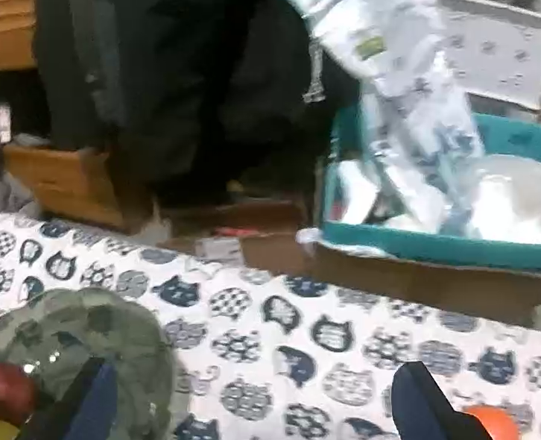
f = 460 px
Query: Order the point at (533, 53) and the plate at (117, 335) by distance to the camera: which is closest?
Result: I'd say the plate at (117, 335).
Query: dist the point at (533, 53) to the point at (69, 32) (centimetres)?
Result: I'd say 70.9 cm.
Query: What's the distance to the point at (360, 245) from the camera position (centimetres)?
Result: I'd estimate 54.2 cm.
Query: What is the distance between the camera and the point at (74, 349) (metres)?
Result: 0.415 m.
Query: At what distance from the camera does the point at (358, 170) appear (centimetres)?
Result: Roughly 64.3 cm from the viewpoint.
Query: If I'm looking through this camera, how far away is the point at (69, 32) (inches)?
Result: 23.5 in or so.
